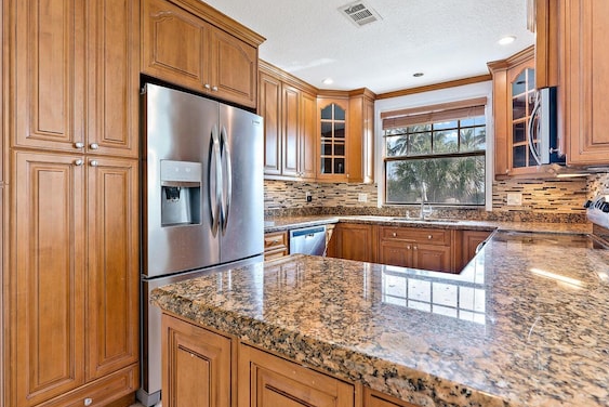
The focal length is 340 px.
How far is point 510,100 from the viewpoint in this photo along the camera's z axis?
307 centimetres

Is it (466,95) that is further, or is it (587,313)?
(466,95)

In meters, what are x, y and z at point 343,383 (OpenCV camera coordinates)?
(0.07, 0.31, 0.59)

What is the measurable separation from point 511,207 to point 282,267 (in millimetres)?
3234

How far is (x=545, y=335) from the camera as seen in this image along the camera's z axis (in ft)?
1.93

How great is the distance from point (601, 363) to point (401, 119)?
12.9 feet

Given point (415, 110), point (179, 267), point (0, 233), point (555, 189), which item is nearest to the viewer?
point (0, 233)

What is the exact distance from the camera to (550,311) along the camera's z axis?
0.72 m

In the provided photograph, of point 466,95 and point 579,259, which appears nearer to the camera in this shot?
point 579,259

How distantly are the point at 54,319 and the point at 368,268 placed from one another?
1.49 m

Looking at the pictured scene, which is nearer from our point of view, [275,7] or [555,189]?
[275,7]

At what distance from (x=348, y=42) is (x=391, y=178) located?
2.01 meters

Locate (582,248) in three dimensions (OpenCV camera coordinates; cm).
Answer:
(138, 22, 165)

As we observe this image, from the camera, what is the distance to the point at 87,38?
1.68 metres

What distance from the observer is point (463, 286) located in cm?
91

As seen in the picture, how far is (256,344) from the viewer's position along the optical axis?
2.24 feet

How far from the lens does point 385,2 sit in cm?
215

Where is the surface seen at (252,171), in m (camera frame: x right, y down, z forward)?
(-0.38, -0.24, 2.51)

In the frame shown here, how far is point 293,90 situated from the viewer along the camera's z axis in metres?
3.67

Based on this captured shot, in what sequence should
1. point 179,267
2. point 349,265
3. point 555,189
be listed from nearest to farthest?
1. point 349,265
2. point 179,267
3. point 555,189

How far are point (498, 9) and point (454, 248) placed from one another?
1.97 m

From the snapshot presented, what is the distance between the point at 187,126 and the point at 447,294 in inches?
68.6

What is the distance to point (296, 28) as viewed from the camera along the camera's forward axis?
2522 millimetres
